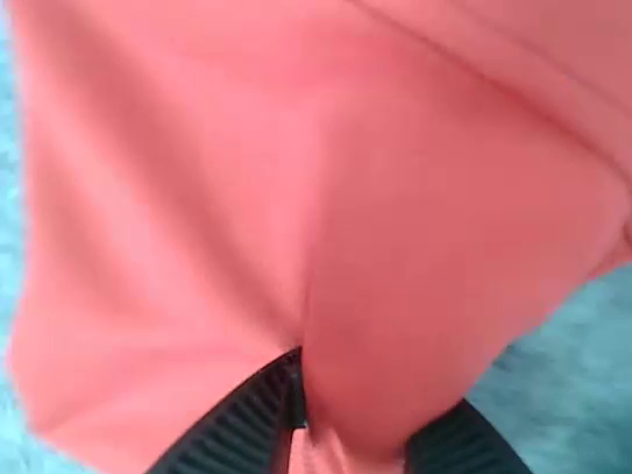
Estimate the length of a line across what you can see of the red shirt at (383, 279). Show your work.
Physical size ≈ 14.8 cm
Edges: (27, 279), (591, 279)
Size in the image = 591 - 27 = 564 px
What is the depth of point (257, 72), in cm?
11.1
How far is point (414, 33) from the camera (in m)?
0.10
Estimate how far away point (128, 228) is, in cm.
13.0
